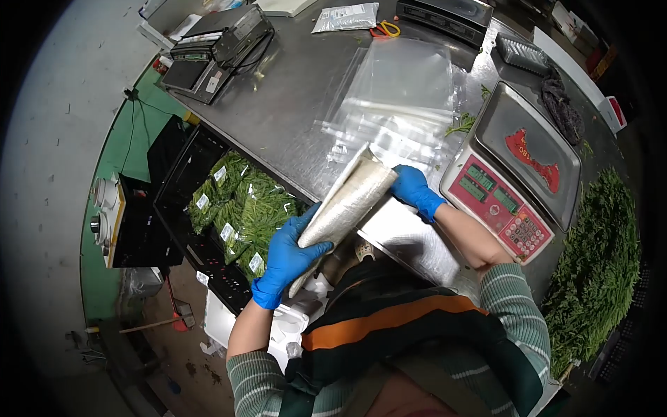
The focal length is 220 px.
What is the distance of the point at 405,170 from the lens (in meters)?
0.420

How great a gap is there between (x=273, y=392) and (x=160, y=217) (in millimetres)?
767

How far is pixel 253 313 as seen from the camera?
11.82 inches

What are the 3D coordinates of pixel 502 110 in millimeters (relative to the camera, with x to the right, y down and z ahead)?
(395, -230, 344)

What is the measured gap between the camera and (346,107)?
519 mm

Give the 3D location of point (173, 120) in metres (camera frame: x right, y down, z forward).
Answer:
(-1.158, -0.651, 1.142)

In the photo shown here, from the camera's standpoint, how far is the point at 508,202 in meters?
0.355

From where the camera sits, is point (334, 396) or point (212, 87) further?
point (212, 87)

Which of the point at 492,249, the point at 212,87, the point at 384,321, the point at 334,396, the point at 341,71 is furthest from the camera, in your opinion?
the point at 212,87

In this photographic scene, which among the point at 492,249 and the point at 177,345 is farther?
the point at 177,345

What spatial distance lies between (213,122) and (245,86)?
0.578 feet

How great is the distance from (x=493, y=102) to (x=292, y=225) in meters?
0.507

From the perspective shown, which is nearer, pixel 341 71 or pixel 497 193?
pixel 497 193

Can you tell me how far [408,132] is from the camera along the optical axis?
48.1cm

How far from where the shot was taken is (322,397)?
155 millimetres

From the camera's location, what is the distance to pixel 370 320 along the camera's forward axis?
0.239 meters

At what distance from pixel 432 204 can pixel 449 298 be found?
194 millimetres

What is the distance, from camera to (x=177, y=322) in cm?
143.0

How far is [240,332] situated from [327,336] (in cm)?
16.4

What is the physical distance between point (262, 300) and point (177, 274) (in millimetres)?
1992

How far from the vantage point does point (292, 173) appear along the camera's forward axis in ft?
1.769

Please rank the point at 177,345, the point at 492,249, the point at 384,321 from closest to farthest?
the point at 384,321, the point at 492,249, the point at 177,345

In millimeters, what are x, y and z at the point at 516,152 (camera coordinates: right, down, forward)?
(396, -122, 327)
